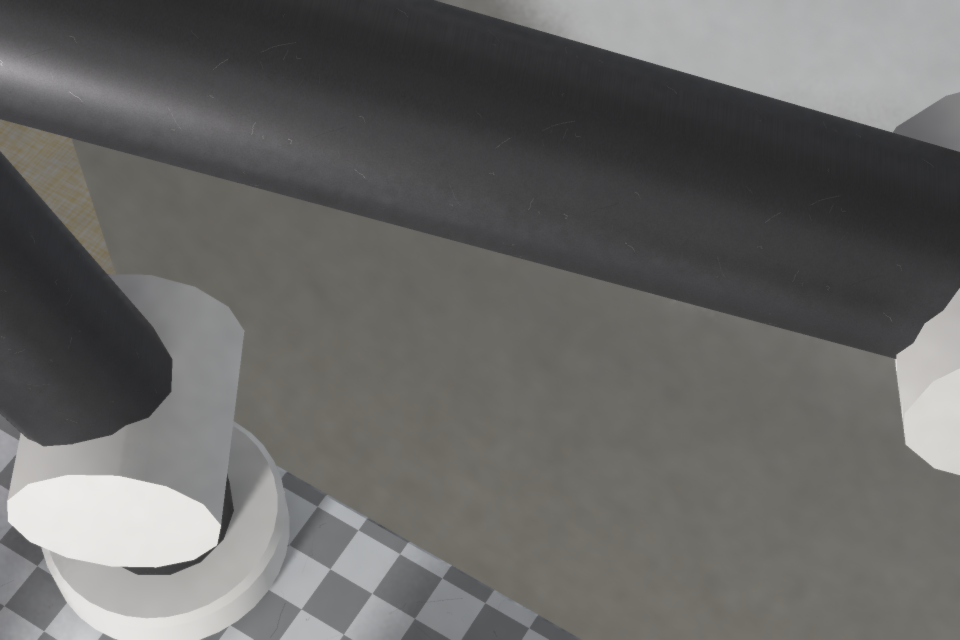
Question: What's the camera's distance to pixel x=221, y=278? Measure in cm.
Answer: around 166.3 cm

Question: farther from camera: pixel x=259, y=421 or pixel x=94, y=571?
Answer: pixel x=259, y=421

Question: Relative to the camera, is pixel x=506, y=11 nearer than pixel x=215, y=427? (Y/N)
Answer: N

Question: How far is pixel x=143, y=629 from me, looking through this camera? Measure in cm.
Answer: around 91.8 cm

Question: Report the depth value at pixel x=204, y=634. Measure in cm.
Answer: around 93.7 cm

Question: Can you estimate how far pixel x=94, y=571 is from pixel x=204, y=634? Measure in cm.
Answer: around 7.1 cm

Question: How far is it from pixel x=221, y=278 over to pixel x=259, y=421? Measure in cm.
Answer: around 28.6 cm

